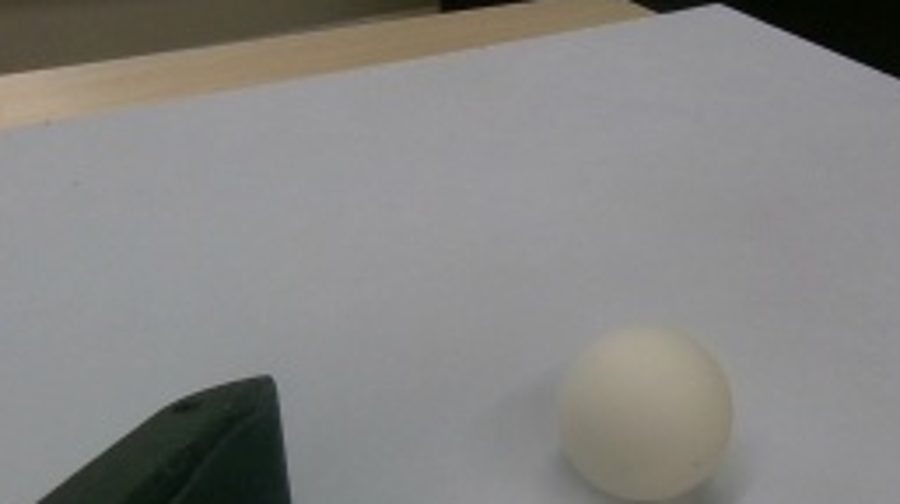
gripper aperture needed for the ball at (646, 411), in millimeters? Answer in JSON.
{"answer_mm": 38}
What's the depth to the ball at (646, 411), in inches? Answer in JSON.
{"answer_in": 6.2}
